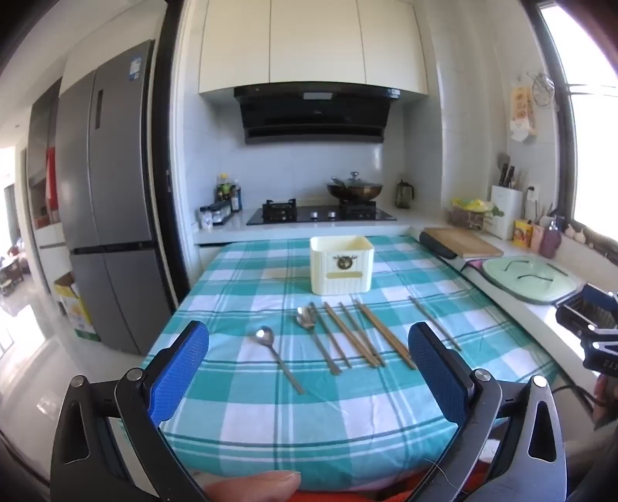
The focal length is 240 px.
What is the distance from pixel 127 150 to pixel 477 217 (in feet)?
5.58

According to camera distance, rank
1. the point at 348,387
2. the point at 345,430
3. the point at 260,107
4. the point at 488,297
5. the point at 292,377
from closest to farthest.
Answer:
the point at 345,430 → the point at 348,387 → the point at 292,377 → the point at 488,297 → the point at 260,107

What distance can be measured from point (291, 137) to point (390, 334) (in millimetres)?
1281

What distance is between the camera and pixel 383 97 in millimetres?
1055

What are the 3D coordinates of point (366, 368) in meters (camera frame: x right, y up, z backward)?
(0.106, -0.201, -0.382)

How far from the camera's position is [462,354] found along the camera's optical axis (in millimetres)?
374

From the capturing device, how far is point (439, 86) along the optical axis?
880mm

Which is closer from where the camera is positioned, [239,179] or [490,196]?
[490,196]

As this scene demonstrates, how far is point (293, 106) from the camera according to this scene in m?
1.18

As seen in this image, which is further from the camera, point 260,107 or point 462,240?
point 260,107

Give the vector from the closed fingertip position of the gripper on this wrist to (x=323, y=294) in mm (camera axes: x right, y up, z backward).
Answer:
(45, -67, -495)

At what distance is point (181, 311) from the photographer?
554 mm

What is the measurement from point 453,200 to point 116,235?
1.79 metres

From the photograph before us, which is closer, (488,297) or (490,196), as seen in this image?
(488,297)

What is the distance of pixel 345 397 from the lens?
323mm

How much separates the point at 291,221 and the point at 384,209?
2.050 ft

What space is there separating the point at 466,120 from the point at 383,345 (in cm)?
128.2

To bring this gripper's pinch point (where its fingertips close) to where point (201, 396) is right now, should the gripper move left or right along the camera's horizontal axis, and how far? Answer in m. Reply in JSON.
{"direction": "left", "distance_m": 0.173}

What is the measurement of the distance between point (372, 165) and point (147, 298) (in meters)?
1.61

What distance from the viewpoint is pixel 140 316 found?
1.10 meters

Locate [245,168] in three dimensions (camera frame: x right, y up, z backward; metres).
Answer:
(-0.407, 0.579, -1.471)

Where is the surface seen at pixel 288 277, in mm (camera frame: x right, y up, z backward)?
(-56, -68, -732)

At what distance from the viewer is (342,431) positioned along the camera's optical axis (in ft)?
0.87

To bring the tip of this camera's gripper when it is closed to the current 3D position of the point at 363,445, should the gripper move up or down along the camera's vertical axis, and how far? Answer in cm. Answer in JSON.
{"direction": "down", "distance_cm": 22.0}

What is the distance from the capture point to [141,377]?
0.204 feet

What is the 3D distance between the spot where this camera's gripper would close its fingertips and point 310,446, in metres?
0.25

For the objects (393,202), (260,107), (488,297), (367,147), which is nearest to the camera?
(488,297)
